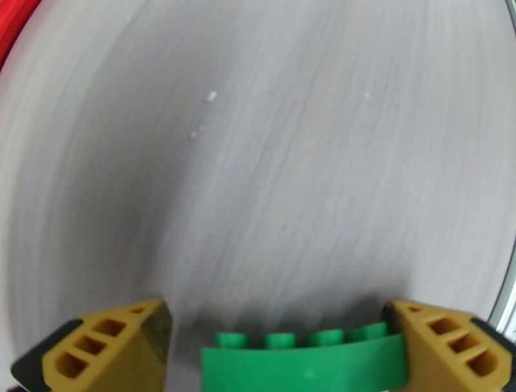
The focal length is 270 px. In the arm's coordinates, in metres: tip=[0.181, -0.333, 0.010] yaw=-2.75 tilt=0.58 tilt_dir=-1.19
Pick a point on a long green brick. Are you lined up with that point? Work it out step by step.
Long green brick: at (302, 365)
Going straight down, the gripper lands at: (276, 320)
Gap right in the image ≈ 0.006 m
Gap up in the image ≈ -0.004 m
Image right, in the arm's axes = (cos(yaw), sin(yaw)) = (cos(-2.75), sin(-2.75)) = (-0.924, -0.382)
Image up, in the arm's axes = (-sin(yaw), cos(yaw)) = (0.382, -0.924)
Move = gap right * image right + gap up * image up = 0.006 * (-0.924, -0.382) + (-0.004) * (0.382, -0.924) = (-0.007, 0.001) m
New position = tip + move = (0.181, -0.333) + (-0.007, 0.001) = (0.174, -0.332) m
Distance to move = sqrt((-0.007)^2 + 0.001^2) = 0.007 m
Lined up (within 0.02 m)? 0.007 < 0.02, so yes
